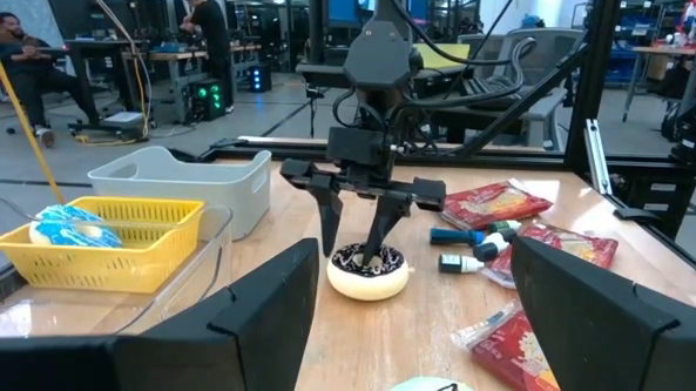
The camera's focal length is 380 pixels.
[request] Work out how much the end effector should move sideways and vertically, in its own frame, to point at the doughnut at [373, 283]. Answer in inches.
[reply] The in-plane displacement from the gripper axis to the doughnut at [373, 283] amounts to 0.6 in to the left and 6.3 in down.
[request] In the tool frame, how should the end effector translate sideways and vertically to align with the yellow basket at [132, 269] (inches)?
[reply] Go 9.8 in to the left and 5.7 in down.
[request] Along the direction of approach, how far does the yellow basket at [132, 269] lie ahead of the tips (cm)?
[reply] 21.4 cm along the approach axis.
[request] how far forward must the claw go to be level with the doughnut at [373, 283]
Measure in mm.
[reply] Roughly 216 mm.
